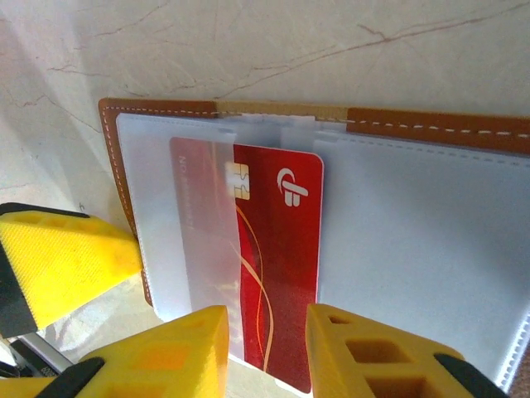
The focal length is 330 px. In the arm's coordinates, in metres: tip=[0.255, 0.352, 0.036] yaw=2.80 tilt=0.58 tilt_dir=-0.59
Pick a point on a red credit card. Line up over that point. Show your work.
Red credit card: pixel (277, 265)
Spot straight below the gripper: (288, 298)
Gap right in the image ≈ -0.003 m
Gap up in the image ≈ 0.012 m
Image right, in the arm's axes = (cos(yaw), sin(yaw)) = (cos(2.80), sin(2.80)) = (-0.942, 0.335)
Image up, in the arm's axes = (-sin(yaw), cos(yaw)) = (-0.335, -0.942)
Move = gap right * image right + gap up * image up = -0.003 * (-0.942, 0.335) + 0.012 * (-0.335, -0.942) = (-0.001, -0.012) m
Goal = tip + move = (0.255, 0.352) + (-0.001, -0.012) = (0.254, 0.340) m
Distance to move = sqrt((-0.001)^2 + (-0.012)^2) = 0.012 m
Lined up to begin with (within 0.02 m)? 0.012 < 0.02, so yes
